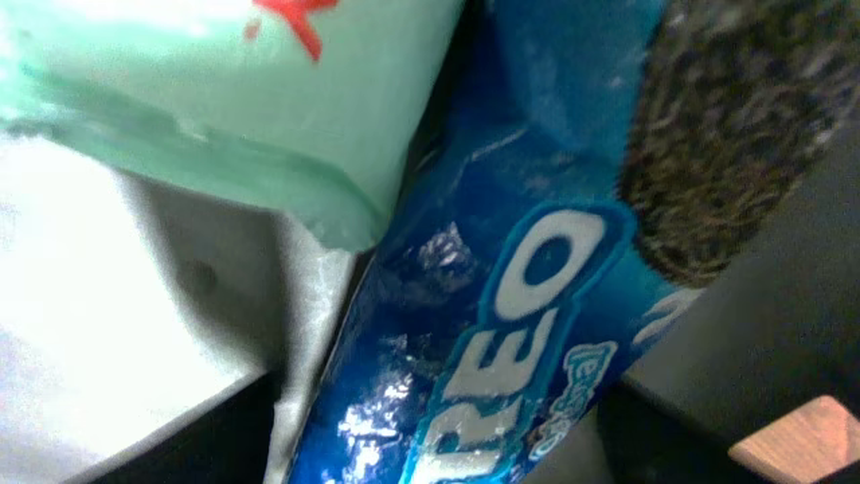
(1) Which way along the image's horizontal axis does the blue Oreo pack @ (469,323) need to go to meet the basket @ (93,296)? Pick left or right.
a. right
b. left
Solution: b
(2) Gripper should approach the blue Oreo pack @ (469,323). Up or down in the image?
a. down
b. up
Solution: b
(3) With this view, which vertical direction should the gripper go to avoid bumping into the basket @ (93,296)?
a. down
b. up
Solution: a
